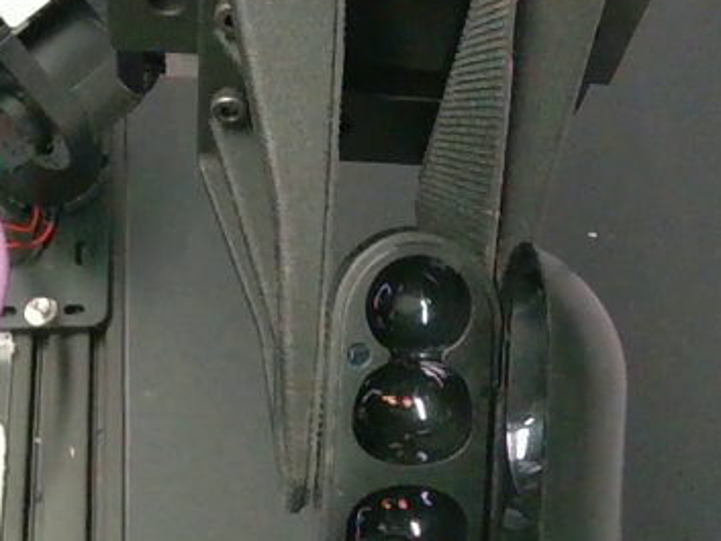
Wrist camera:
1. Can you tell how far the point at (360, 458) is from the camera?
122 millimetres or so.
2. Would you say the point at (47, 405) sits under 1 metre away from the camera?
yep
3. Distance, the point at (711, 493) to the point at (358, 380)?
About 482 millimetres.
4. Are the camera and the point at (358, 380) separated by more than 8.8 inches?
nope
